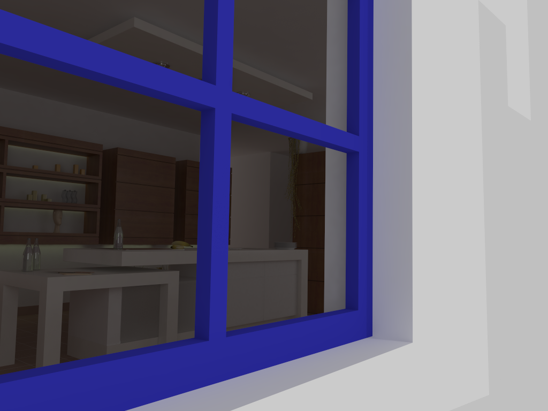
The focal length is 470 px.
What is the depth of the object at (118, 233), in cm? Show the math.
Edges: (118, 218), (118, 249)
Physical size ≈ 23.4 cm
Size in pixels = 249 − 218 = 31 px
Depth = focal length × physical size / size in pixels = 470 × 23.4 / 31 = 354.8 cm
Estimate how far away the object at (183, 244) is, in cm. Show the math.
Edges: (171, 245), (193, 246)
Physical size ≈ 19.1 cm
Size in pixels = √((193 − 171)² + (246 − 245)²) = 22 px
Depth = focal length × physical size / size in pixels = 470 × 19.1 / 22 = 408.0 cm
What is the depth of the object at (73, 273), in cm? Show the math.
Edges: (58, 273), (91, 272)
Physical size ≈ 22.5 cm
Size in pixels = √((91 − 58)² + (273 − 272)²) = 33 px
Depth = focal length × physical size / size in pixels = 470 × 22.5 / 33 = 320.5 cm
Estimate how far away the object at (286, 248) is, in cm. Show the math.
Edges: (274, 248), (296, 248)
Physical size ≈ 22.3 cm
Size in pixels = 296 − 274 = 22 px
Depth = focal length × physical size / size in pixels = 470 × 22.3 / 22 = 476.4 cm
